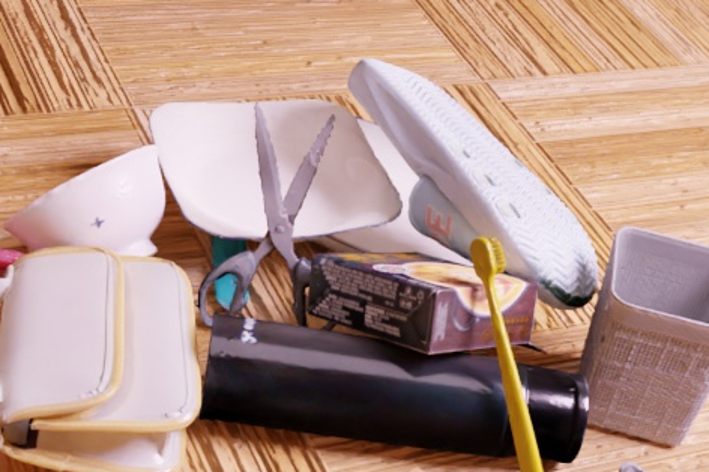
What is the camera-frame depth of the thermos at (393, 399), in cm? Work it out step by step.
Edge pixels: (206, 364), (588, 421)
Actual size parallel to the image plane ≈ 25.0 cm
Size in pixels = √((588 − 206)² + (421 − 364)²) = 386 px
Focal length ≈ 1380 px
Distance = focal length × actual size / size in pixels = 1380 × 25.0 / 386 = 89.4 cm
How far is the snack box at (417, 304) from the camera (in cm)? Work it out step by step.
Edge pixels: (300, 281), (534, 325)
Actual size parallel to the image plane ≈ 15.7 cm
Size in pixels = √((534 − 300)² + (325 − 281)²) = 238 px
Distance = focal length × actual size / size in pixels = 1380 × 15.7 / 238 = 91.0 cm
